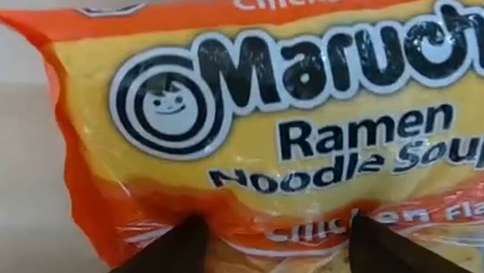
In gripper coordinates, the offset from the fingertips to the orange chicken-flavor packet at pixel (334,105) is 0.3 inches to the right, 1.6 inches up and 0.8 inches back.
